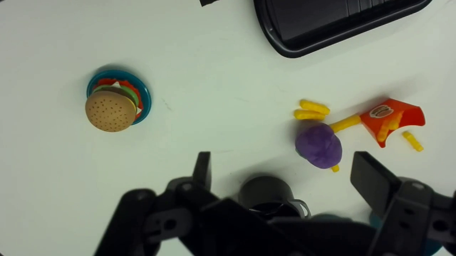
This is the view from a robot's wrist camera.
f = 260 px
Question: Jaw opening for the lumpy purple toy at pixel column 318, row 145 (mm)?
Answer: 65 mm

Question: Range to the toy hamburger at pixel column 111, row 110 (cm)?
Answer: 36.9 cm

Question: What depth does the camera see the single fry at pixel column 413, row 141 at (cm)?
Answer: 49.6 cm

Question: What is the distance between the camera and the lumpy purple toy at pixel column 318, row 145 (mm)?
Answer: 429 mm

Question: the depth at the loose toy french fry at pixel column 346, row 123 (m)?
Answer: 0.467 m

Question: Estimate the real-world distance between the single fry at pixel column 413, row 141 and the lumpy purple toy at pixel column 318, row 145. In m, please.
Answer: 0.213 m

